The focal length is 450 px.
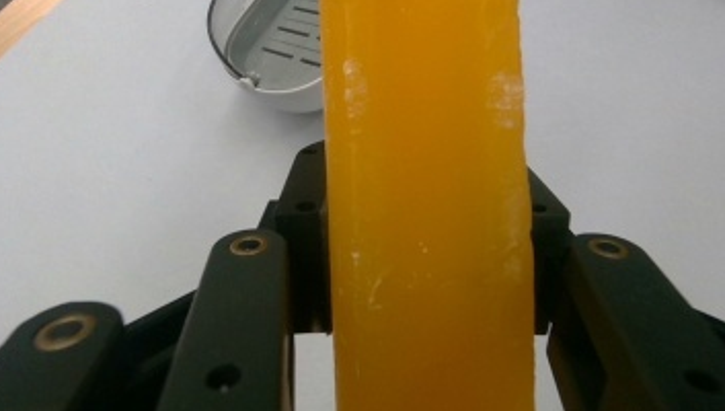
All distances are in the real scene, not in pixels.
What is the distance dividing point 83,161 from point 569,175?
29.4 cm

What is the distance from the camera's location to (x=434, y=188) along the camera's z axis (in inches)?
2.94

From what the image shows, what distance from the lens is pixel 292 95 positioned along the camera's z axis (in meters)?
0.23

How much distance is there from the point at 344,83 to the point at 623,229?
21.2 cm

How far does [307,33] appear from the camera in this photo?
25.3cm

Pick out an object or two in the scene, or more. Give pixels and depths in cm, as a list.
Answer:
- bar (424,190): 7.5 cm

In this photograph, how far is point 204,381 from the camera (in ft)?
0.17

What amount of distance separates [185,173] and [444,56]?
9.06 inches

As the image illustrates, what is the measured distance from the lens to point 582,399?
0.07 meters

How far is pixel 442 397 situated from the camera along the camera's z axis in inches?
2.97

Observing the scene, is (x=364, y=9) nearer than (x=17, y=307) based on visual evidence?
Yes

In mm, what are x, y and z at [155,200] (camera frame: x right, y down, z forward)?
(-124, -3, 267)

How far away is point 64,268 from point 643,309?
28.9 centimetres

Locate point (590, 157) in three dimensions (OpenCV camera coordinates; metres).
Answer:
(0.127, -0.027, 0.244)

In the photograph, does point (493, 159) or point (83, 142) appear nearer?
point (493, 159)

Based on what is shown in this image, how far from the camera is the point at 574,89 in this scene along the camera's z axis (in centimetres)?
25.6

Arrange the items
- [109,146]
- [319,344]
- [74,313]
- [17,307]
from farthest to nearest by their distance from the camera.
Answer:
[109,146]
[17,307]
[319,344]
[74,313]

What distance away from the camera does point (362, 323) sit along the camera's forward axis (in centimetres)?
7.5
